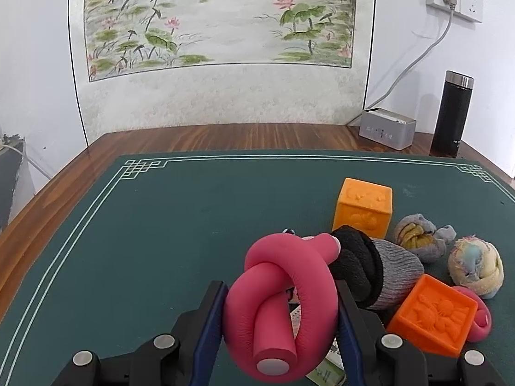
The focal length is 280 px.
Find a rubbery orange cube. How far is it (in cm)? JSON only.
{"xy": [365, 204], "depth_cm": 26.7}
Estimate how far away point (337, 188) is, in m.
0.395
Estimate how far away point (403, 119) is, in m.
0.545
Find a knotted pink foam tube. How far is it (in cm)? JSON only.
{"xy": [257, 324], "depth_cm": 9.8}
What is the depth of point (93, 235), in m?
0.287
